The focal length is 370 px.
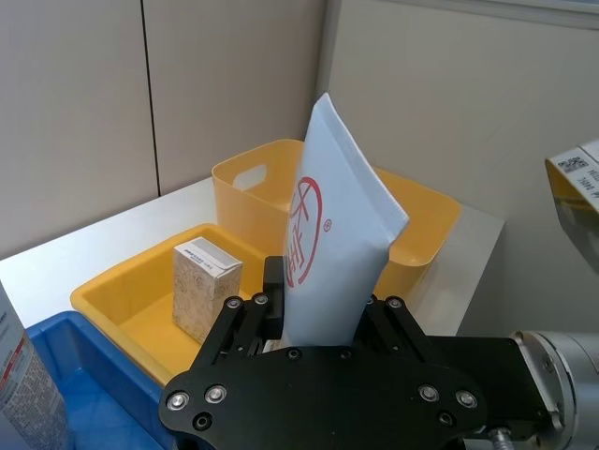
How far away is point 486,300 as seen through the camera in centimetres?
73.4

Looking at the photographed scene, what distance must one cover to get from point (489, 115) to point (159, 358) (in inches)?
23.38

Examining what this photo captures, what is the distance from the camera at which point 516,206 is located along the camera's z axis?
63.1 centimetres

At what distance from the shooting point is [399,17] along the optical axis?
608mm

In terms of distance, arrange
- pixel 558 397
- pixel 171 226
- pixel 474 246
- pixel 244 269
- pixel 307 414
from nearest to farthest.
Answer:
pixel 307 414 → pixel 558 397 → pixel 244 269 → pixel 171 226 → pixel 474 246

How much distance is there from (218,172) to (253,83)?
25.5cm

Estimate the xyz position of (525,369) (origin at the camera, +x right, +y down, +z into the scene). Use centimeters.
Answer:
(10.6, 6.7, 17.1)

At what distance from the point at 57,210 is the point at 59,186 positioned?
3.3cm

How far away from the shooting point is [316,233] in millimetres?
129

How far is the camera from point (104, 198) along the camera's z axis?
19.78 inches

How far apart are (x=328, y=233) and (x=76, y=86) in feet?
1.361

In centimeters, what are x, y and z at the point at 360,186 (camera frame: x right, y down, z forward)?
(1.9, -1.2, 11.0)

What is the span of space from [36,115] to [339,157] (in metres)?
0.407

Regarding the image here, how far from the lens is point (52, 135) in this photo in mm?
410

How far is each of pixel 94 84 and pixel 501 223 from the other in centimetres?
65.6

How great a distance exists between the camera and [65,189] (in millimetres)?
451

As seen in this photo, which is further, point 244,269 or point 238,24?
point 238,24

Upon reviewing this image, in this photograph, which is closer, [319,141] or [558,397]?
[319,141]

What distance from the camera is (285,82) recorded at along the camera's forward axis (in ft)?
2.366

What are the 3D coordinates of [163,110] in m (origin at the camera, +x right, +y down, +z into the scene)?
(-0.190, -0.162, 0.516)

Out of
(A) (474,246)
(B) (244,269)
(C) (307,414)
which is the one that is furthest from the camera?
(A) (474,246)

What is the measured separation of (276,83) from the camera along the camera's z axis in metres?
0.699

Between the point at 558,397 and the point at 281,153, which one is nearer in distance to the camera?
the point at 558,397
